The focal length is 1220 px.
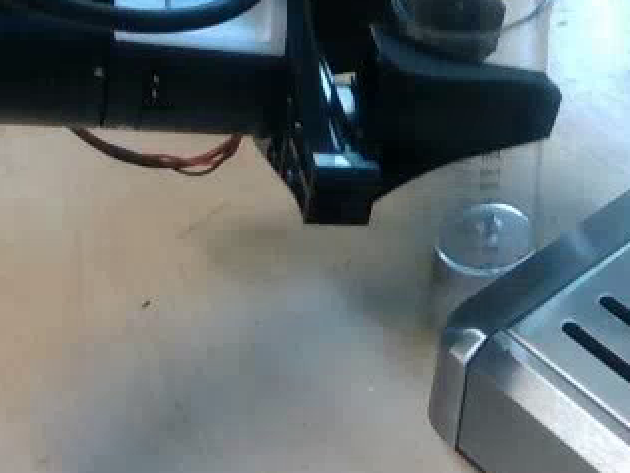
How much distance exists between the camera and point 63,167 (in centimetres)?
56.5

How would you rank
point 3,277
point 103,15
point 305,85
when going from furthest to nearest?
1. point 3,277
2. point 305,85
3. point 103,15

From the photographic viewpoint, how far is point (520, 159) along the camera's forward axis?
43.9 cm

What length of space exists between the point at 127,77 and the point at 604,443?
0.568 ft

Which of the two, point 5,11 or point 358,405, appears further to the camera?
point 358,405

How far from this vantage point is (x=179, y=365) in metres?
0.460

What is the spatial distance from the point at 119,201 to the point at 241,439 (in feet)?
0.497

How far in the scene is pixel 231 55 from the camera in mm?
367

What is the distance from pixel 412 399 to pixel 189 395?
8.2 centimetres

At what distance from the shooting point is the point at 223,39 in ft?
1.199

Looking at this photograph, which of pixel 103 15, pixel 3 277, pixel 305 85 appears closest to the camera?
pixel 103 15

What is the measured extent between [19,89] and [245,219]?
0.170 m

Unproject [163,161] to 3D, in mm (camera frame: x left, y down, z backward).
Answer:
(66, -33, -548)

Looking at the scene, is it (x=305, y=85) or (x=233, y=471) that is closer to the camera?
(x=305, y=85)

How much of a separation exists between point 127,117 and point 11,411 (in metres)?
0.140

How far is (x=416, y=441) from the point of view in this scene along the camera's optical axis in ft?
1.350

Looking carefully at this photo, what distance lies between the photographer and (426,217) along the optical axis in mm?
494

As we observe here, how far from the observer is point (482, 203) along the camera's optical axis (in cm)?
44.4

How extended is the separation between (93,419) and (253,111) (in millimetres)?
139

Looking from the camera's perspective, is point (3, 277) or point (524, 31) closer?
point (524, 31)

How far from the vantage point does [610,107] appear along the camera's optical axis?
1.717 ft

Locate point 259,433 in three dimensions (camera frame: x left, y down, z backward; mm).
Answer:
(19, 69, -428)

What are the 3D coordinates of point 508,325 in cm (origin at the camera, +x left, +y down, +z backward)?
(-5.9, 2.7, -36.9)
